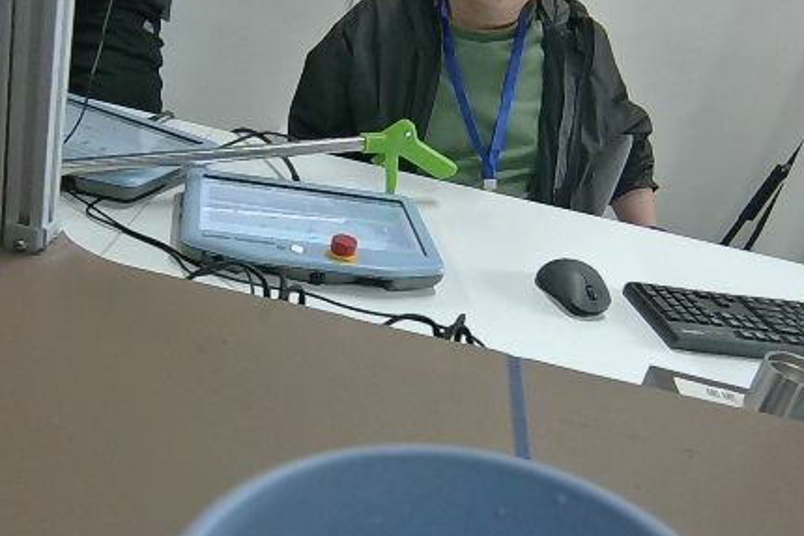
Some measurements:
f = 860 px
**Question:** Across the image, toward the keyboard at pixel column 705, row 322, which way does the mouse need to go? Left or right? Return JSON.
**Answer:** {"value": "right"}

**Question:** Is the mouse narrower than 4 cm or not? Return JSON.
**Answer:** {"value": false}

